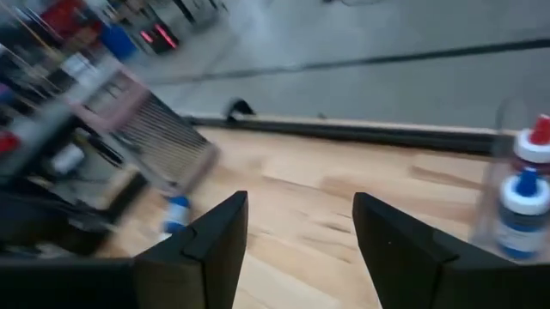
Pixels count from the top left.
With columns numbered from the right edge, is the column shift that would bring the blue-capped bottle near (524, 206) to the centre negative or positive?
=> positive
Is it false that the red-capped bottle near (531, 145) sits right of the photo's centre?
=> no
